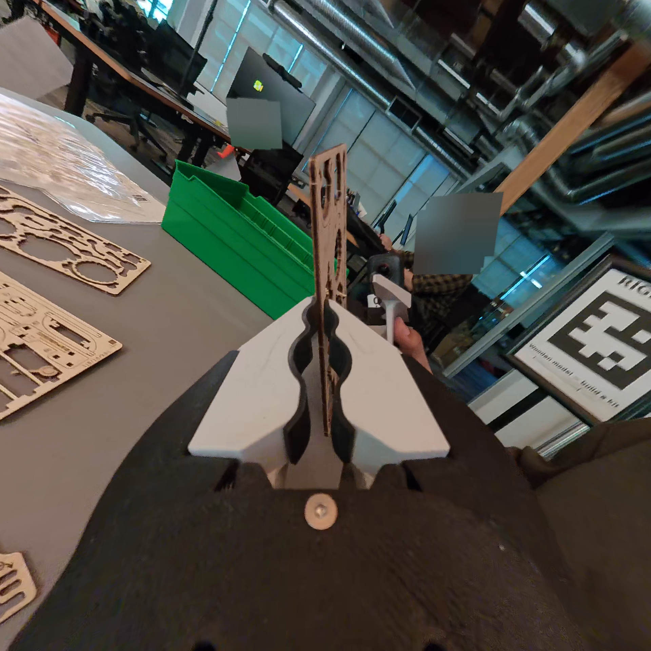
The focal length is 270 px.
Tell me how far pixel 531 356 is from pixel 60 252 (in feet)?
2.774

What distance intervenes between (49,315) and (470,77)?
4958 mm

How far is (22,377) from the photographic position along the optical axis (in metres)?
0.174

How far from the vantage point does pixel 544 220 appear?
4.544m

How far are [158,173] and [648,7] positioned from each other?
11.821 ft

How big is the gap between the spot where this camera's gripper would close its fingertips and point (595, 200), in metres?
4.806

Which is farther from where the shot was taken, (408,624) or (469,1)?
(469,1)

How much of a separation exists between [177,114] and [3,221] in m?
2.563

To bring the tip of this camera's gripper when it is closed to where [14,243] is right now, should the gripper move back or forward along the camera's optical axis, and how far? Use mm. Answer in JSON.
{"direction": "forward", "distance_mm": 87}

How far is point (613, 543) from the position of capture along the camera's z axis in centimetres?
21.3

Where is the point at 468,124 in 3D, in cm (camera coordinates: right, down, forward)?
(220.1, -310.1, 421.6)

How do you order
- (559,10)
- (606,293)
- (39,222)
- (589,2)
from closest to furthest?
(39,222), (606,293), (589,2), (559,10)

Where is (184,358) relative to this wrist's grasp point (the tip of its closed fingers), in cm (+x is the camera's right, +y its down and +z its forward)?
(-13.7, 4.7, 11.4)

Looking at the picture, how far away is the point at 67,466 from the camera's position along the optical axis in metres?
0.157

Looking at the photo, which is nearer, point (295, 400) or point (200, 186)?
point (295, 400)

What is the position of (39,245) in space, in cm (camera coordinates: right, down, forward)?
(-27.0, -7.5, 25.9)

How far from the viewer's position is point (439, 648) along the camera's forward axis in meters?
0.037

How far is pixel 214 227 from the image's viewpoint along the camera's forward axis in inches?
15.69

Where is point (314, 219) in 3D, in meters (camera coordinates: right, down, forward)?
(-0.005, -0.044, 0.113)

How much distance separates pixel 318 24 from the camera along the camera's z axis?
16.051ft

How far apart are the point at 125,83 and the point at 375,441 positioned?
2.559 m

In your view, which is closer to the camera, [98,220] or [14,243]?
[14,243]

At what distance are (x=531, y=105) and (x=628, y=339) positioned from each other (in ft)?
12.245

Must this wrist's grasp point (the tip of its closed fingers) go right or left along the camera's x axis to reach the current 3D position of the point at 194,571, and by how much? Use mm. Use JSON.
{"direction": "left", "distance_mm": 21}

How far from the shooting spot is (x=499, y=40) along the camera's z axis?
10.083 ft

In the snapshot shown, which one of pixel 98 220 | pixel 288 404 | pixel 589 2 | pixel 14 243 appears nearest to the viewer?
pixel 288 404

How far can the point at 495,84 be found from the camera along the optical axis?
341.7 cm
